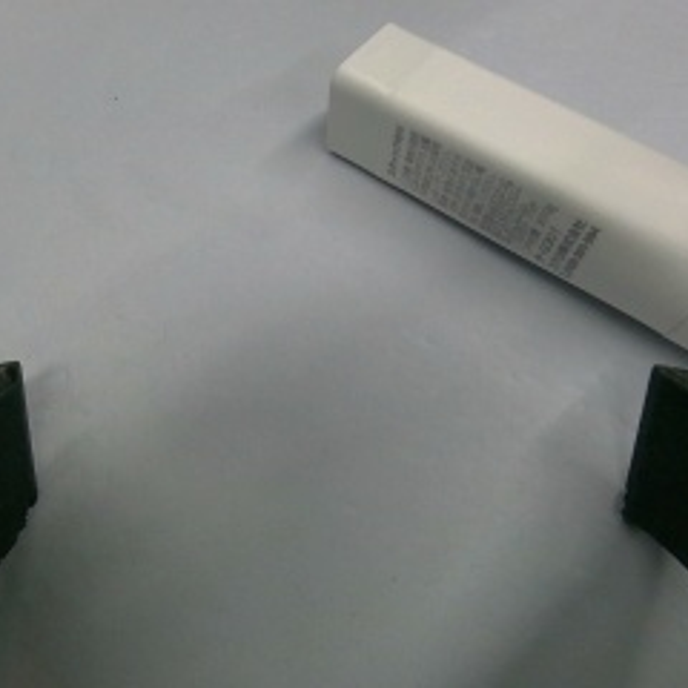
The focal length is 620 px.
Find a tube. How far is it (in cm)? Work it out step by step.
Position in the image: (586, 216)
Opposite edges: (568, 281), (634, 141)
Span in the image = √((634 - 568)² + (281 - 141)²) = 155 px
Real span ≈ 2.4 cm
Distance = focal length · real span / span in the image = 620 · 2.4 / 155 = 9.6 cm
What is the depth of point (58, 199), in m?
0.124
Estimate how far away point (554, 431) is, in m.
0.103
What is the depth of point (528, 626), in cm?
9.0
